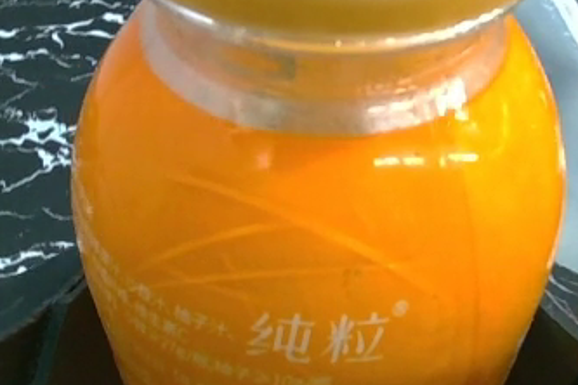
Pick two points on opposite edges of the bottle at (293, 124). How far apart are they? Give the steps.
Physical size ~ 5.7 cm
Edges: (82, 113), (557, 138)
Size in pixels = sqrt((557 - 82)**2 + (138 - 113)**2) = 476 px
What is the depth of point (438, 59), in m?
0.065
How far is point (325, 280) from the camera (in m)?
0.067
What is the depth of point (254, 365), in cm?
7.3
